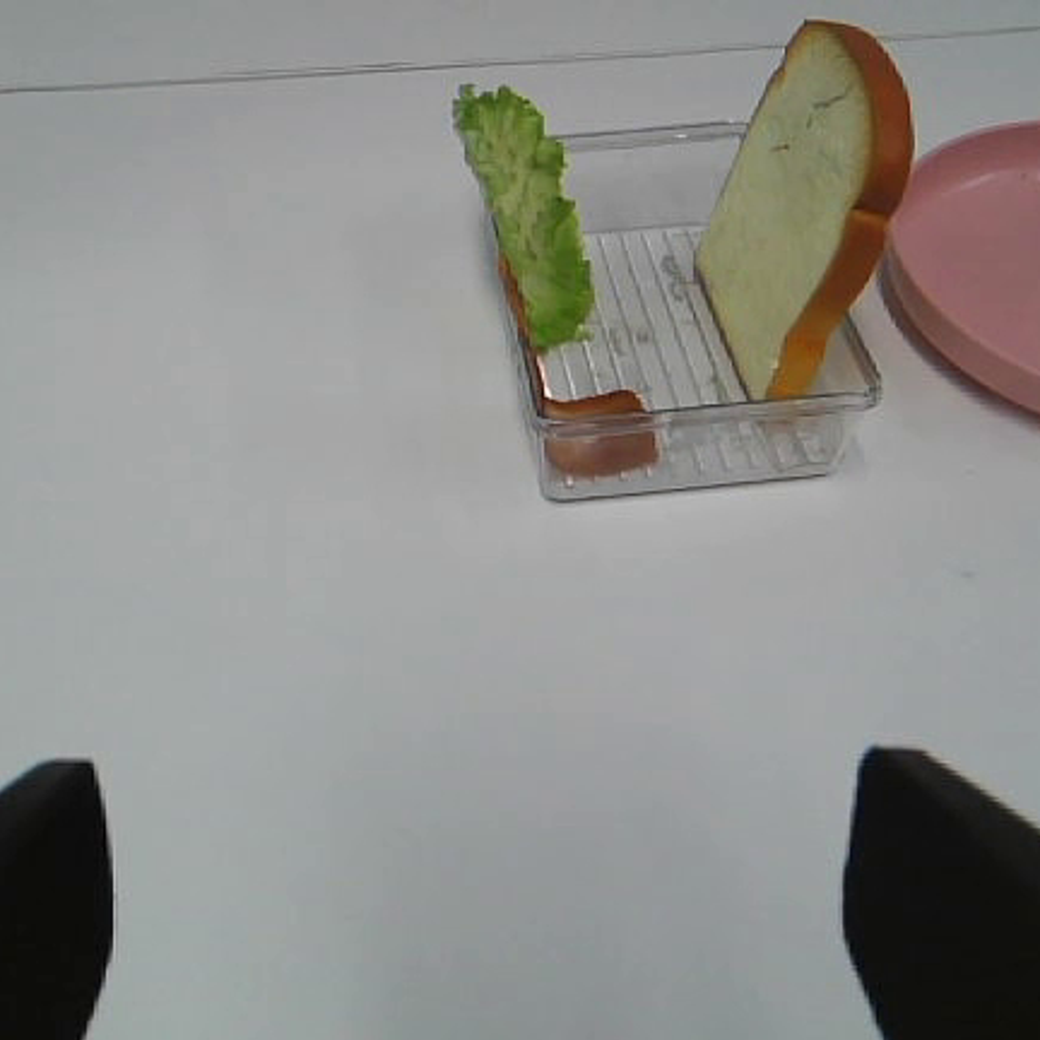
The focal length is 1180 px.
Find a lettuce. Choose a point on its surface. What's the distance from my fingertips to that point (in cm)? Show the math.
Where the fingertips would meet: at (474, 837), depth ≈ 12.1 cm
Lettuce: at (513, 157), depth ≈ 51.0 cm
Ahead = object depth − fingertip depth = 51.0 − 12.1 = 38.9 cm
Right of the fingertips ≈ 1.7 cm
Down from the fingertips ≈ -18.9 cm
Total distance = √(ahead² + right² + down²) = √(38.9² + 1.7² + (-18.9)²) = 43.3 cm
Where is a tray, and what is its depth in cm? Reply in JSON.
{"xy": [641, 186], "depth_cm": 57.5}
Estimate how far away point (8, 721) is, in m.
0.408
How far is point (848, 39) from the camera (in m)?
0.438
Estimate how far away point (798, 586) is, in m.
0.448
